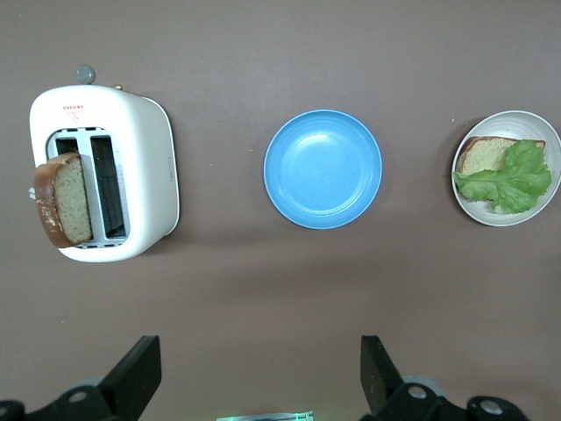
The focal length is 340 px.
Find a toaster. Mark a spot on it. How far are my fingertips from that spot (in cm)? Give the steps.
Where the fingertips would meet: at (262, 342), depth ≈ 16.4 cm
Toaster: at (117, 129), depth ≈ 41.0 cm
Forward = object depth − fingertip depth = 41.0 − 16.4 = 24.6 cm
Right of the fingertips ≈ -19.1 cm
Down from the fingertips ≈ -16.5 cm
Total distance = √(forward² + right² + down²) = √(24.6² + (-19.1)² + (-16.5)²) = 35.2 cm
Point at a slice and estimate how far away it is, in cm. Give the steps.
Position in the image: (61, 199)
Edge pixels: (55, 158), (68, 246)
Apparent size = √((68 − 55)² + (246 − 158)²) = 89 px
Physical size ≈ 10.1 cm
Distance from the camera = focal length × physical size ÷ apparent size = 340 × 10.1 ÷ 89 = 38.6 cm
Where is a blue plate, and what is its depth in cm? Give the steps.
Position in the image: (322, 168)
Edge pixels: (323, 110), (323, 228)
Apparent size = 228 − 110 = 118 px
Physical size ≈ 19.8 cm
Distance from the camera = focal length × physical size ÷ apparent size = 340 × 19.8 ÷ 118 = 57.1 cm
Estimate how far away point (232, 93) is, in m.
0.560
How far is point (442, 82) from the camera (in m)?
0.572
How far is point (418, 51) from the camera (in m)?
0.560
